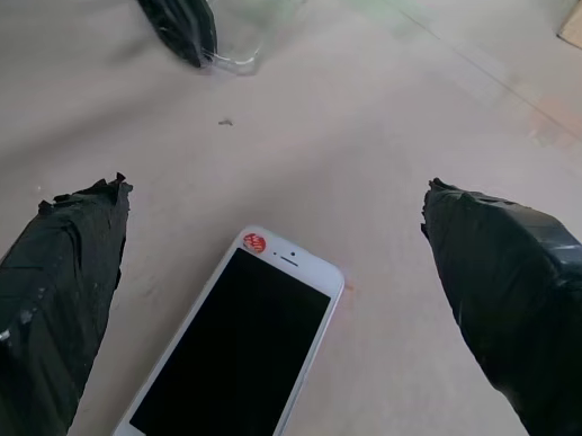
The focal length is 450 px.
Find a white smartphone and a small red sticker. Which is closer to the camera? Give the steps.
White smartphone: at (242, 346), depth ≈ 18.8 cm
Small red sticker: at (254, 241), depth ≈ 21.9 cm
Comparison: 18.8 < 21.9
Closer to the camera: white smartphone
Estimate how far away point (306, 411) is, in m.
0.177
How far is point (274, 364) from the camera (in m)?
0.185
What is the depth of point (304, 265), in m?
0.214
